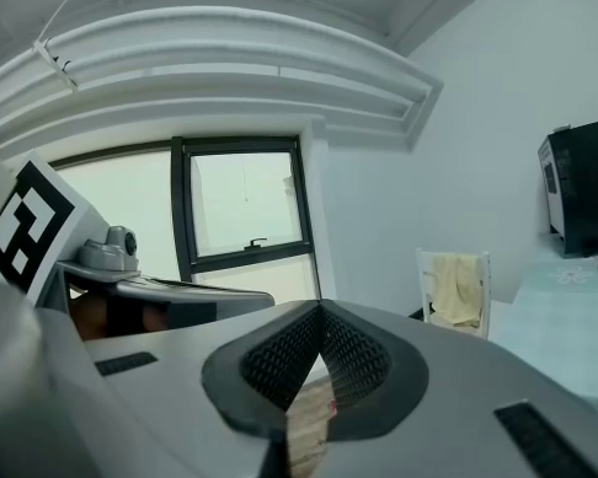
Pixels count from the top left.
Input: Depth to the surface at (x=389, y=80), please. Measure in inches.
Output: 39 in
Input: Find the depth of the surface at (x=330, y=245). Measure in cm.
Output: 118 cm
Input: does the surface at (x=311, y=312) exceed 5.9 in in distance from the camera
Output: no
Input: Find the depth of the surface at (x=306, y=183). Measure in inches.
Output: 53 in
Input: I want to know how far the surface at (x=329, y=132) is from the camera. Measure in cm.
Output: 123 cm
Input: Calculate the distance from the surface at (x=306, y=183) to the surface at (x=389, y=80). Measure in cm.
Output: 104 cm
